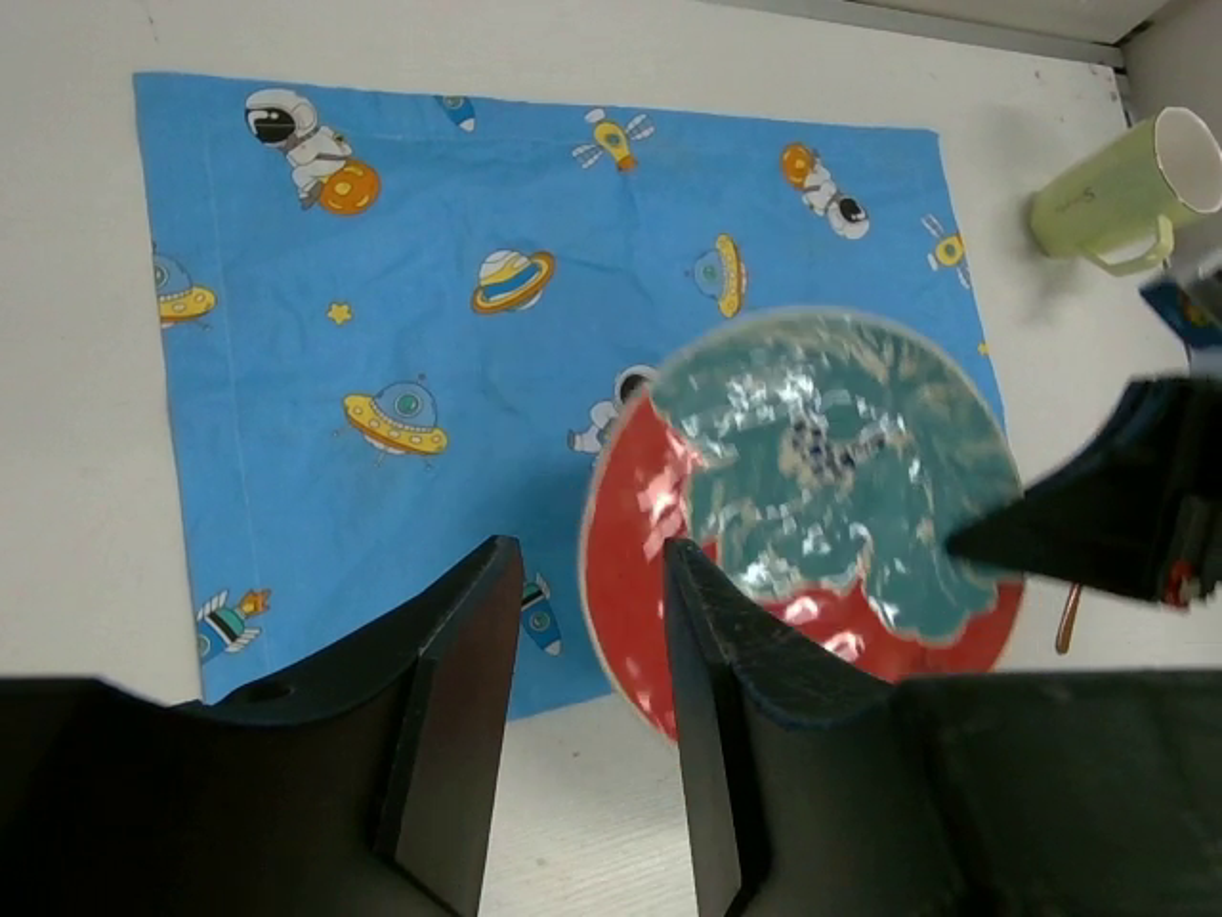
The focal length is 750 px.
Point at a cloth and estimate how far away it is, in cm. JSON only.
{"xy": [422, 295], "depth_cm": 41.3}
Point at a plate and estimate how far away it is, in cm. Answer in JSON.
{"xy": [812, 444], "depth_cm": 34.2}
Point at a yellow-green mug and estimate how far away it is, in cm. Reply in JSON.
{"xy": [1152, 182], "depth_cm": 52.6}
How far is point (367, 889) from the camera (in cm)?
6.9
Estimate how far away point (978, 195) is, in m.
0.61
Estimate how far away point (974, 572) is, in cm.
35.8
